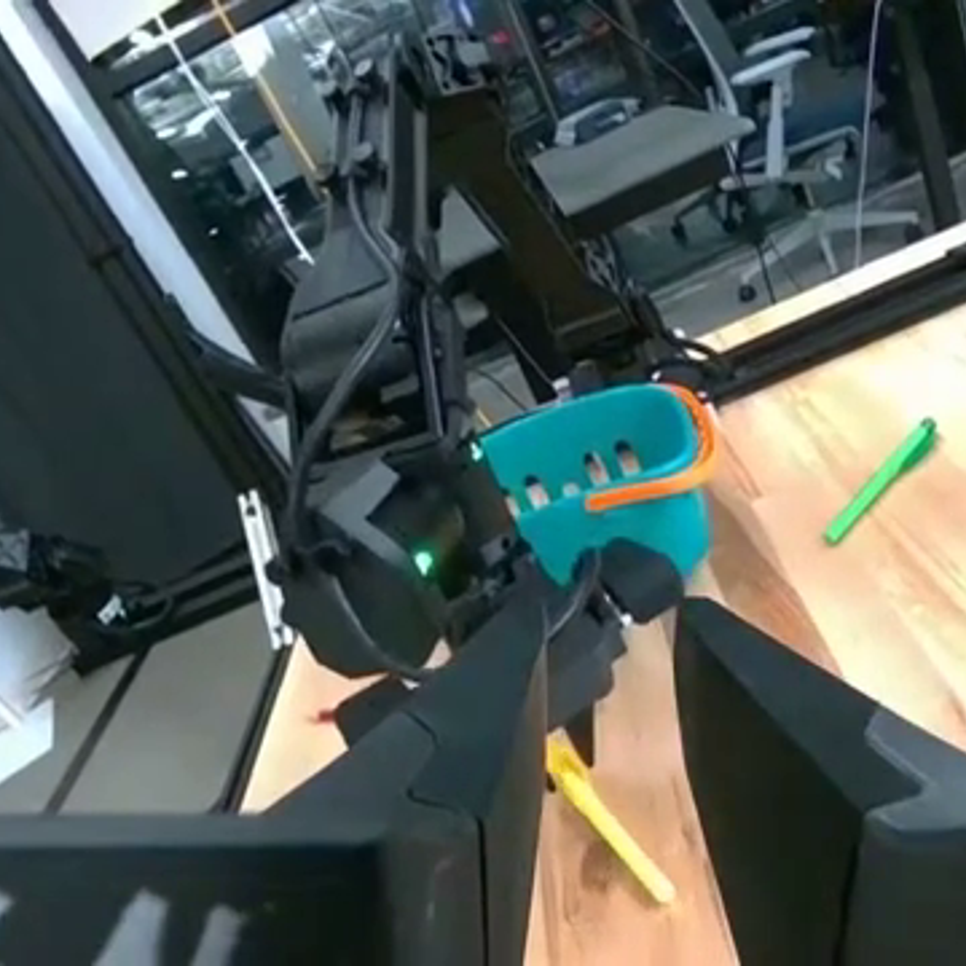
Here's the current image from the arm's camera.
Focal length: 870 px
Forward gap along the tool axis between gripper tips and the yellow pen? Approximately 0.270m.
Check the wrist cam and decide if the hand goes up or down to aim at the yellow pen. Down.
